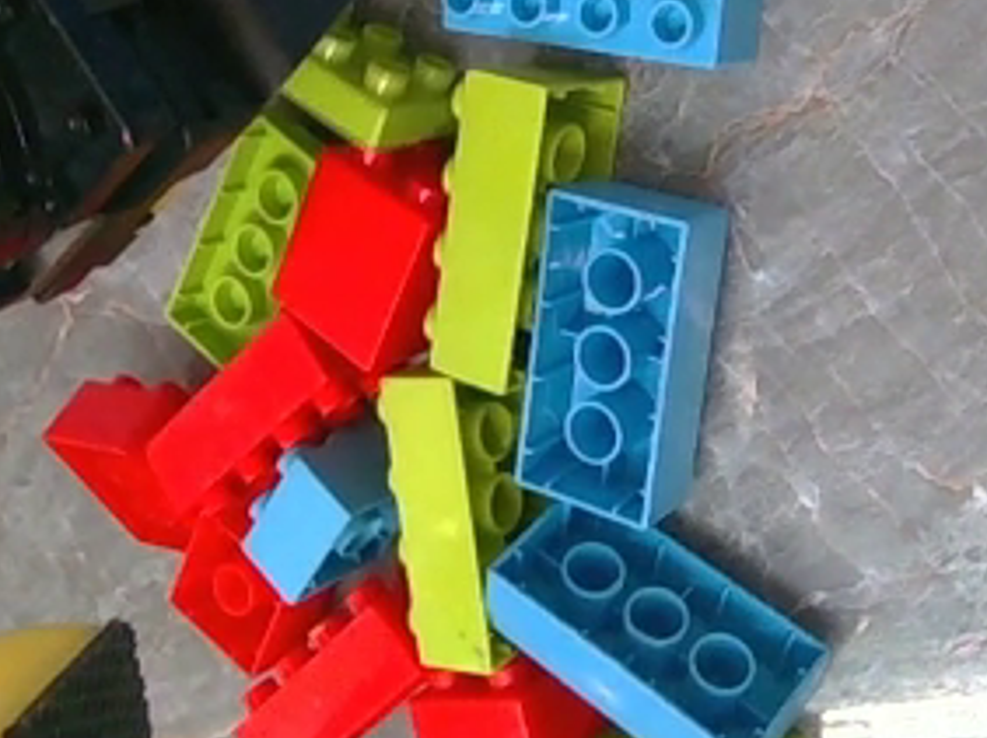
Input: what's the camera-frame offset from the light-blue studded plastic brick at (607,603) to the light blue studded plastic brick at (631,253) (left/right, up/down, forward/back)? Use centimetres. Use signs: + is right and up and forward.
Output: [+0.5, +7.2, -0.9]
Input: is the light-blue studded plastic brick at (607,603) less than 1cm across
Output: No.
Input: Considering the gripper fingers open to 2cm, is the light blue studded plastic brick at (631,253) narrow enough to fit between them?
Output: No.
